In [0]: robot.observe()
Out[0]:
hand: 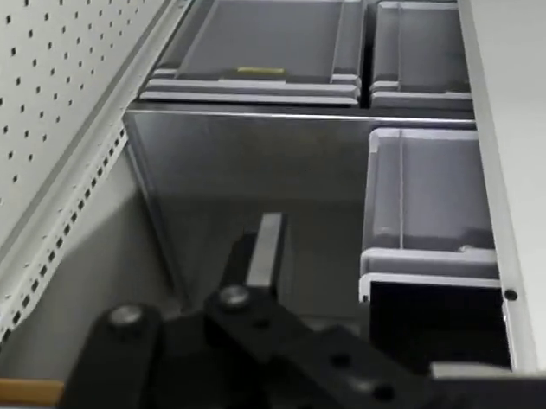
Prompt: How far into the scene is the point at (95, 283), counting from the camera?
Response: About 104.3 cm.

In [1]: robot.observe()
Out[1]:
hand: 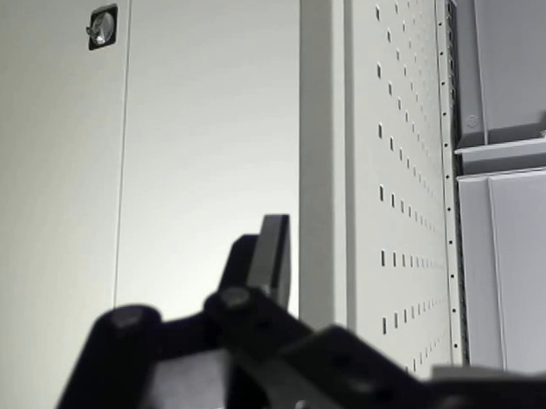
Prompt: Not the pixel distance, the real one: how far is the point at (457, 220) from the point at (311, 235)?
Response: About 66.3 cm.

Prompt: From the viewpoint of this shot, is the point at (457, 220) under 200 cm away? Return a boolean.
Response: True

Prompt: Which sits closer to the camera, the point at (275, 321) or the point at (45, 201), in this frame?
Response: The point at (275, 321).

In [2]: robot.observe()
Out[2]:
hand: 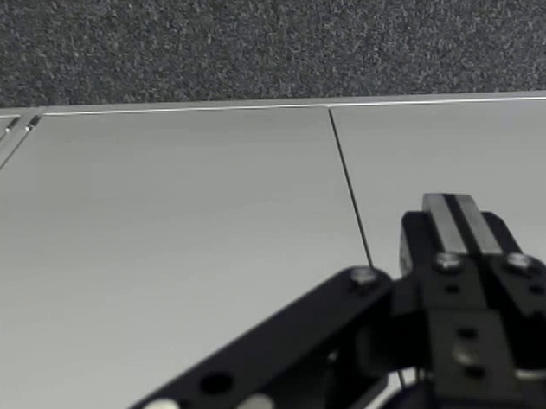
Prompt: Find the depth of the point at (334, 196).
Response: About 99.9 cm.

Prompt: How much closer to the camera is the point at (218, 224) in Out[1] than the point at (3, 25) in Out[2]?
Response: 17.1 cm.

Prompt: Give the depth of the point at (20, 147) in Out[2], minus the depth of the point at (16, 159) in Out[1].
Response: -26.1 cm.

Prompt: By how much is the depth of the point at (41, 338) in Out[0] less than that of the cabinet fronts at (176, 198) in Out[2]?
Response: 15.1 cm.

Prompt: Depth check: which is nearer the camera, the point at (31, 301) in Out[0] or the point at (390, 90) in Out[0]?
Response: The point at (31, 301) in Out[0].

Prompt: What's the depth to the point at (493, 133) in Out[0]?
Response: About 85.2 cm.

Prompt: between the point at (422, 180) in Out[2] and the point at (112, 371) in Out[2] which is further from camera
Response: The point at (422, 180) in Out[2].

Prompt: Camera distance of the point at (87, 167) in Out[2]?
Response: About 112.6 cm.

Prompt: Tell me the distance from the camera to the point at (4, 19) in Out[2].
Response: About 125.7 cm.

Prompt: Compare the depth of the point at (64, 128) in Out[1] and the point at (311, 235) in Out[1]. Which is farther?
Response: The point at (64, 128) in Out[1].

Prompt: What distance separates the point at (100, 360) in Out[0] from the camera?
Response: About 10.4 cm.

